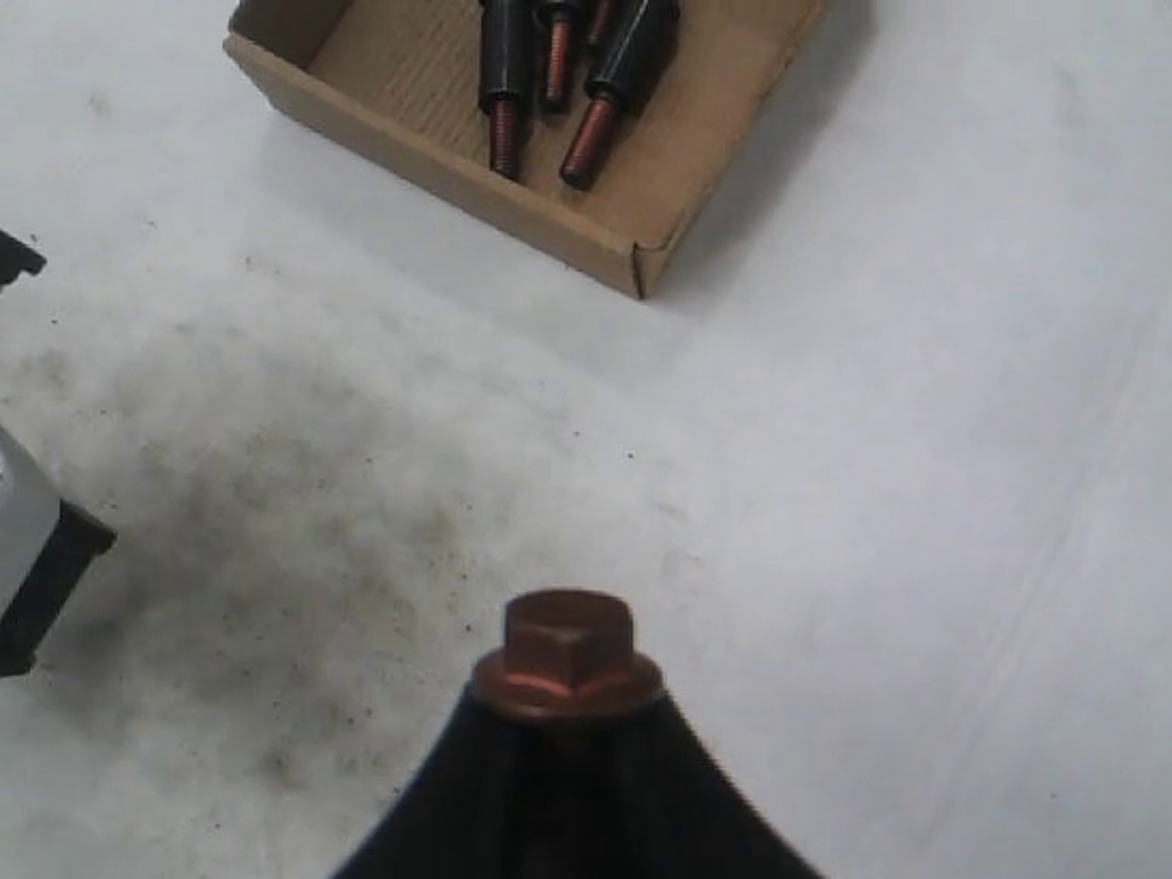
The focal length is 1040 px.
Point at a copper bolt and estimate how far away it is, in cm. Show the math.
Pixel: (591, 148)
Edges: (571, 187), (611, 99)
Size in pixels = sqrt((611 - 571)^2 + (187 - 99)^2) = 97 px
Physical size ≈ 3.1 cm
Distance from the camera = focal length * physical size / size in pixels = 1040 * 3.1 / 97 = 33.2 cm
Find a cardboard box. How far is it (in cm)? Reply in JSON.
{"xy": [373, 73], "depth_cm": 36.5}
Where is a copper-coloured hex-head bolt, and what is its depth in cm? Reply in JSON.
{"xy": [567, 664], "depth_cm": 10.2}
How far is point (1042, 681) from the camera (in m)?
0.30
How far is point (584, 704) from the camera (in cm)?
10.2
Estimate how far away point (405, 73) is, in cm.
36.3
